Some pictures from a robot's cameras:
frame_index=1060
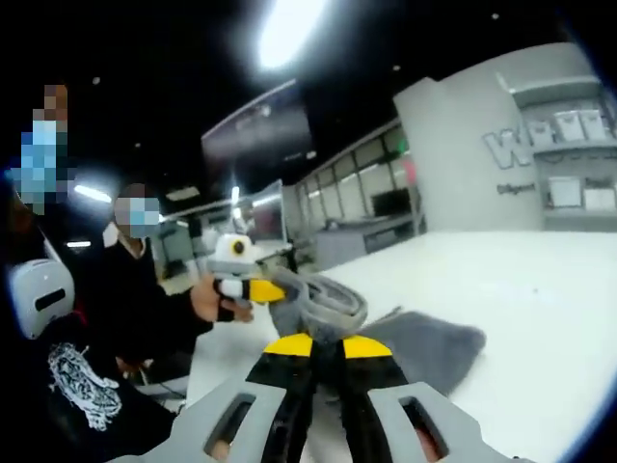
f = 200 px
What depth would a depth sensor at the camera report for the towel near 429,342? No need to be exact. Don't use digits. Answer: Twenty-one centimetres
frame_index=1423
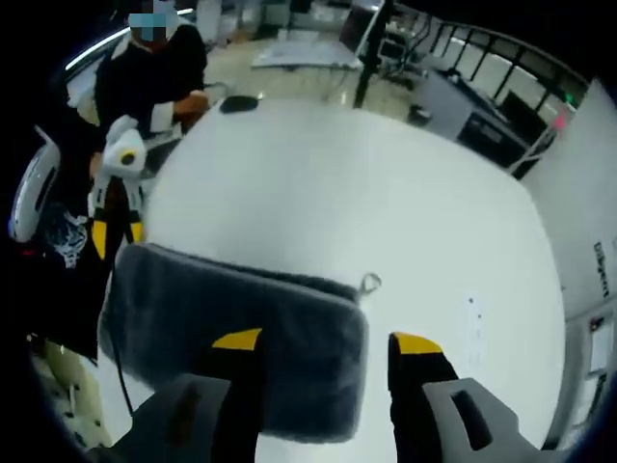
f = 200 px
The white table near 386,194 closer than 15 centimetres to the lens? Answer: Nope
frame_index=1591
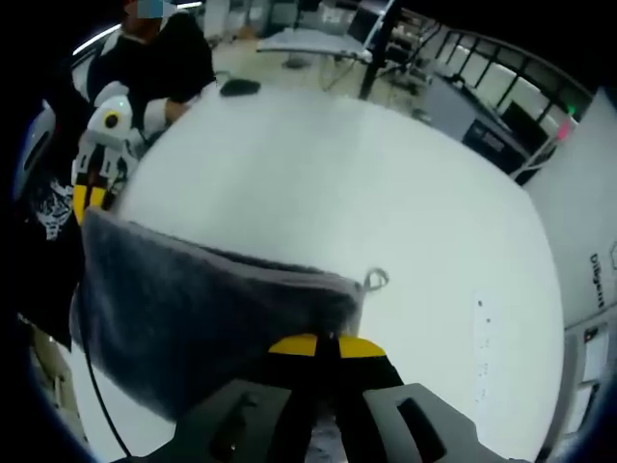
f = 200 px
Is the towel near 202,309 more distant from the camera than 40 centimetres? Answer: Nope
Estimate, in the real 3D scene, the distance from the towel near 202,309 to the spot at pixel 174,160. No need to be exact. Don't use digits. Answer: Twenty-four centimetres
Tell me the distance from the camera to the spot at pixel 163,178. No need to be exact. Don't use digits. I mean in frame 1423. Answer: Twenty-eight centimetres
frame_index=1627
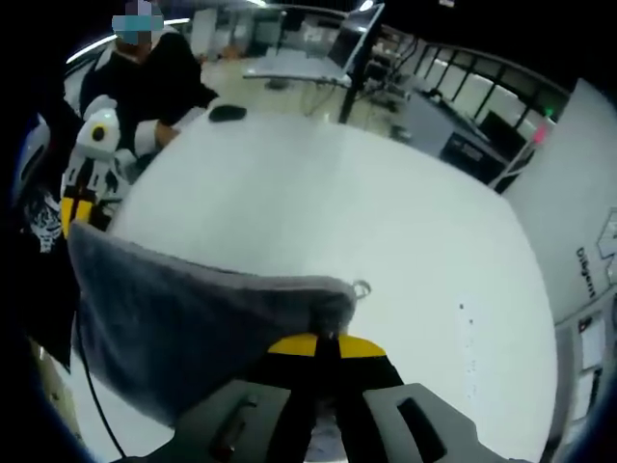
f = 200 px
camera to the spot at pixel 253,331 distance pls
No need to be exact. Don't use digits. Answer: Seventeen centimetres
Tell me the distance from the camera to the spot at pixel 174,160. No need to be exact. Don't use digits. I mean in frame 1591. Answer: Twenty-four centimetres
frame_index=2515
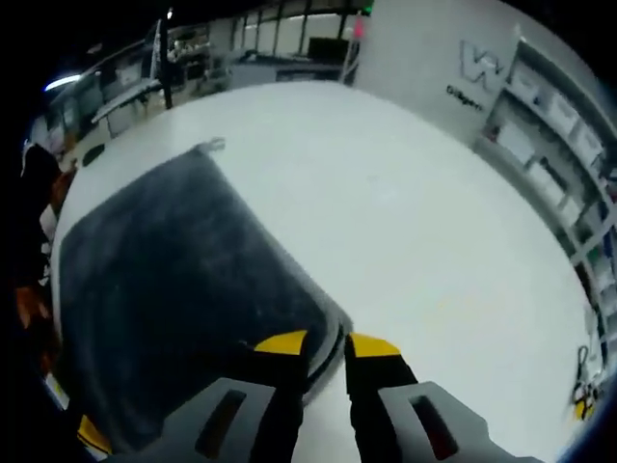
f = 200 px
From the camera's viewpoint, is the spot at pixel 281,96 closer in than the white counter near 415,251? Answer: Nope
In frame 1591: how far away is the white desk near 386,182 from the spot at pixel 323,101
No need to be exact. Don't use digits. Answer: Twenty-six centimetres
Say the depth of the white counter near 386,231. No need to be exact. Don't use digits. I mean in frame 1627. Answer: Thirty-one centimetres
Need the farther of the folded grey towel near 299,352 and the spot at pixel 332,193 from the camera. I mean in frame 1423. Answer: The spot at pixel 332,193
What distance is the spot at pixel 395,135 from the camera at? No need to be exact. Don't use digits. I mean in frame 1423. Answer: Forty-two centimetres
